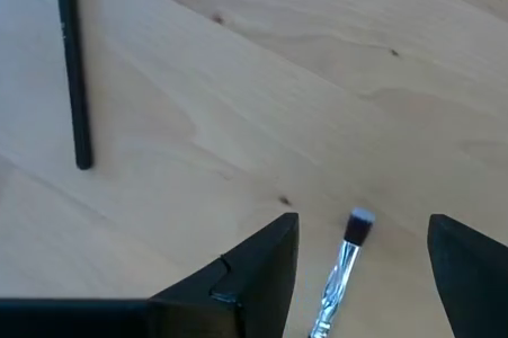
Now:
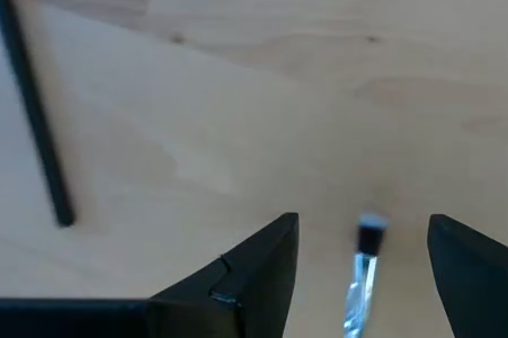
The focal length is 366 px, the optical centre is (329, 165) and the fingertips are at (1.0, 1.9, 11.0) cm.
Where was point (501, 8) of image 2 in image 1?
out of view
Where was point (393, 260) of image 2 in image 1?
[375, 251]
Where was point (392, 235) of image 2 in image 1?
[378, 228]
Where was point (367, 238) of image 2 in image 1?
[356, 229]
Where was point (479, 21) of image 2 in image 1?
[491, 56]
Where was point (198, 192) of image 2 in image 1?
[210, 160]
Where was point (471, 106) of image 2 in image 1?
[467, 128]
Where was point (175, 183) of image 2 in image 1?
[189, 147]
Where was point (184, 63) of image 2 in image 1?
[219, 41]
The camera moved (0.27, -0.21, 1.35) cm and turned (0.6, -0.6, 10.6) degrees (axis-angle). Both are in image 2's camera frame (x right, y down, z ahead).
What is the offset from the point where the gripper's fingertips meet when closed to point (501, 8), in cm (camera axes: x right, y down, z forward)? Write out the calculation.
Match in image 1: out of view, so can't triangulate
Depth by eye ≈ 11.6 cm
Right of the camera = (x − centre x) × depth ÷ focal length = (501 − 329) × 11.6 ÷ 366 = 5.5 cm
Down from the camera = (y − centre y) × depth ÷ focal length = (8 − 165) × 11.6 ÷ 366 = -5.0 cm
From the fingertips = (right, down, depth) − fingertips = (5.5, -5.0, 11.6) − (1.0, 1.9, 11.0) = (4.5, -6.9, 0.6) cm
Between the fingers? no
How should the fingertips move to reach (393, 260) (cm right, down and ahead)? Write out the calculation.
Match in image 1: (375, 251)
Lens distortion: small
Without the rotation = (375, 251) rotated by (-0.6, 0.6, -10.6) degrees = (394, 245)
Parallax in y = 245 − 260 = -15 px
Pixels from centre = 245 − 165 = 80 px
Depth = (focal length × move down − pixels from centre × move ahead) ÷ parallax = (366 × (-0.21) − 80 × 1.35) ÷ (-15) = (-76.86 − 108) ÷ (-15) = -184.86 ÷ (-15) = 12.3 cm
Right of the camera = (x − centre x) × depth ÷ focal length = (393 − 329) × 12.3 ÷ 366 = 2.2 cm
Down from the camera = (y − centre y) × depth ÷ focal length = (260 − 165) × 12.3 ÷ 366 = 3.2 cm
From the fingertips = (right, down, depth) − fingertips = (2.2, 3.2, 12.3) − (1.0, 1.9, 11.0) = (1.2, 1.3, 1.3) cm
Between the fingers? maybe
